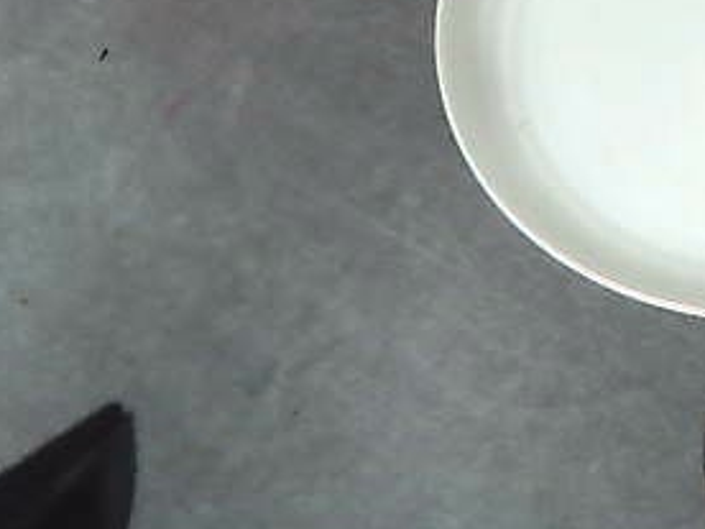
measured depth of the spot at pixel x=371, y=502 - 35 centimeters
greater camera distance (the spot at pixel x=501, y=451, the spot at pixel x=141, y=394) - The spot at pixel x=141, y=394
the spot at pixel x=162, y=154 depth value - 42 centimeters
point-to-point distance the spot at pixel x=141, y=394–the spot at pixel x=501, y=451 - 13 centimeters
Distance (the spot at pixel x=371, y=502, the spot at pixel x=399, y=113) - 13 centimeters
